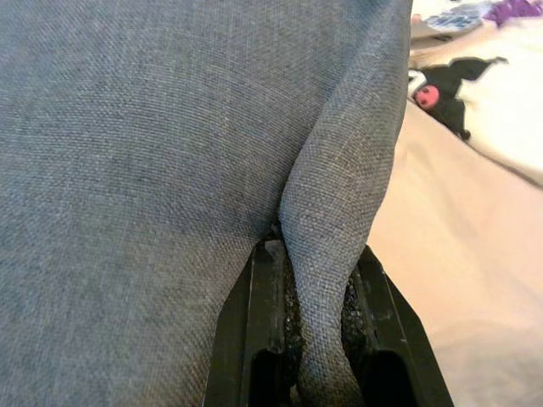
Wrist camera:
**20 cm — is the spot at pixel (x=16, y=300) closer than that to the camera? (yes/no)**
Yes.

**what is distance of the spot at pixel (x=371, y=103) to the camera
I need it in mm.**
91 mm.

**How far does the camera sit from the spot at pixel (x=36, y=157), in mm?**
89 mm.

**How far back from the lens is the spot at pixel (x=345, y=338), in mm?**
70 mm.

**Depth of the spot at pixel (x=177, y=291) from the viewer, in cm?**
8.2 cm.

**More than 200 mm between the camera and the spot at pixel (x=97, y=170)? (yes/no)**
No.

